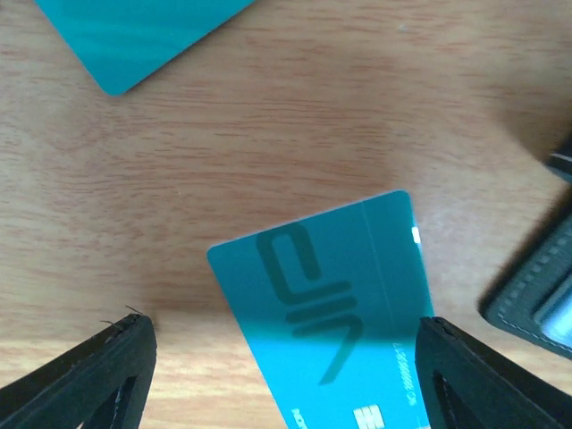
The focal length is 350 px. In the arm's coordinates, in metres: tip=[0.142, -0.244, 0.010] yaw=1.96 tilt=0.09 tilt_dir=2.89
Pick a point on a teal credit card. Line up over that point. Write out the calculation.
Teal credit card: at (326, 292)
Where the gripper would land: (284, 323)
Gap right in the image ~ 0.012 m
Gap up in the image ~ 0.010 m
Image right, in the arm's axes = (cos(yaw), sin(yaw)) = (cos(1.96), sin(1.96)) = (-0.379, 0.925)
Image up, in the arm's axes = (-sin(yaw), cos(yaw)) = (-0.925, -0.379)
Move = gap right * image right + gap up * image up = 0.012 * (-0.379, 0.925) + 0.010 * (-0.925, -0.379) = (-0.014, 0.007) m
New position = tip + move = (0.142, -0.244) + (-0.014, 0.007) = (0.128, -0.237) m
Length of the move = sqrt((-0.014)**2 + 0.007**2) = 0.016 m
Lined up already (within 0.02 m)? 0.016 < 0.02, so yes
